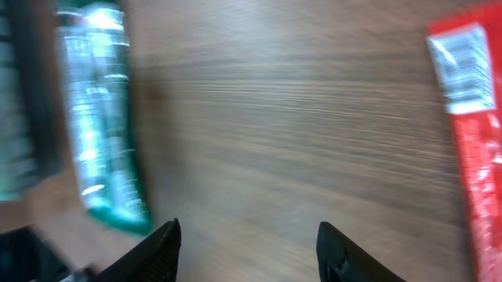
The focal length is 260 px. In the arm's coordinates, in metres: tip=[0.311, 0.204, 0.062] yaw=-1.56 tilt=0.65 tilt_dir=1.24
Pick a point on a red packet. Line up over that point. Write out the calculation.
Red packet: pixel (464, 39)
Going straight down, the gripper lands at: (321, 175)
Gap right in the picture ≈ 0.057 m
Gap up in the picture ≈ 0.072 m
Picture right, in the arm's axes = (cos(yaw), sin(yaw)) = (cos(-1.56), sin(-1.56)) = (0.011, -1.000)
Picture up, in the arm's axes = (-sin(yaw), cos(yaw)) = (1.000, 0.011)
Move = gap right * picture right + gap up * picture up = 0.057 * (0.011, -1.000) + 0.072 * (1.000, 0.011) = (0.073, -0.056) m
Goal = tip + move = (0.311, 0.204) + (0.073, -0.056) = (0.384, 0.148) m
Distance to move = sqrt(0.073^2 + (-0.056)^2) = 0.092 m
Lined up to begin with (within 0.02 m)? 0.092 >= 0.02, so no
